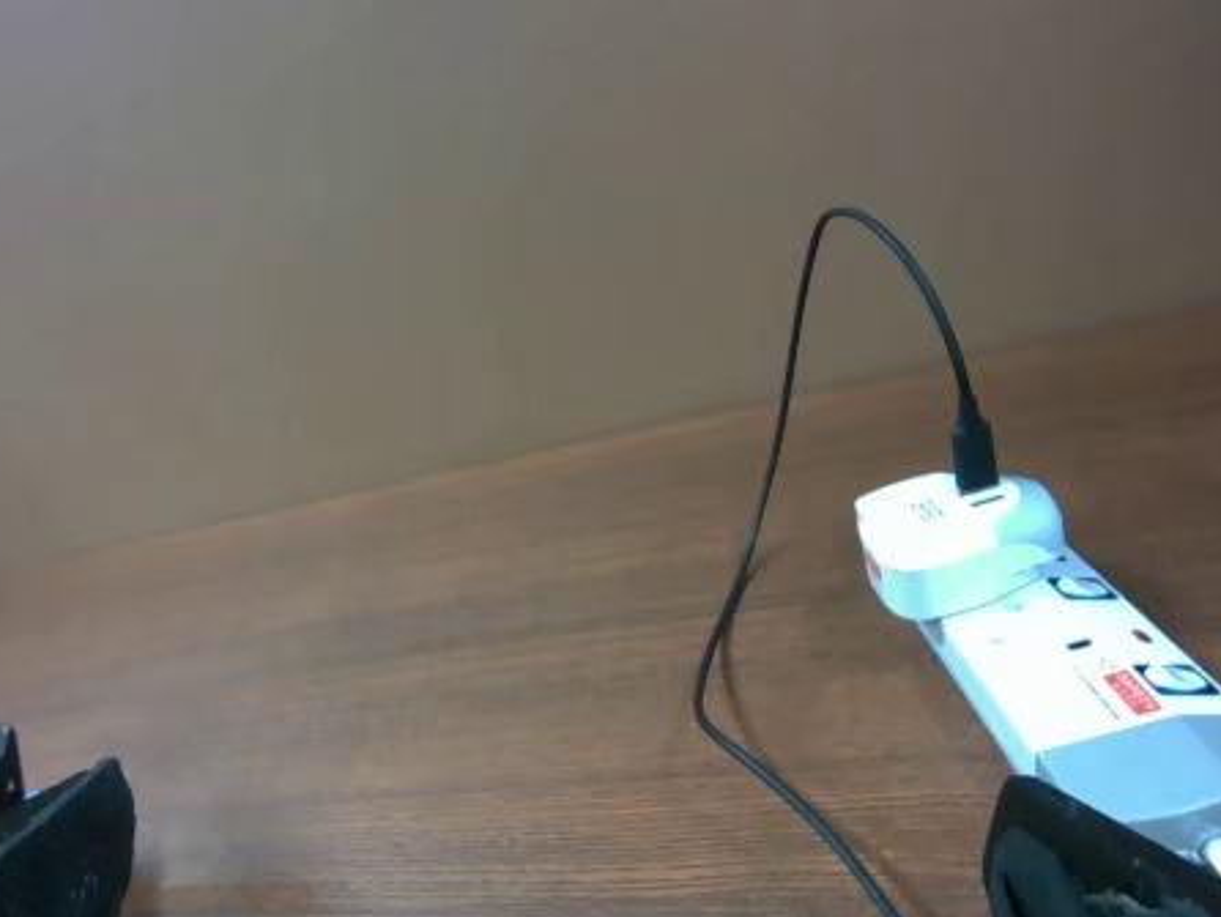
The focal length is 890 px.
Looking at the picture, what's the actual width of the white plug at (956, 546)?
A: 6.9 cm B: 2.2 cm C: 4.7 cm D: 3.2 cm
A
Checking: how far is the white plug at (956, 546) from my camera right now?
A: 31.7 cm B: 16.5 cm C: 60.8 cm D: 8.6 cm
A
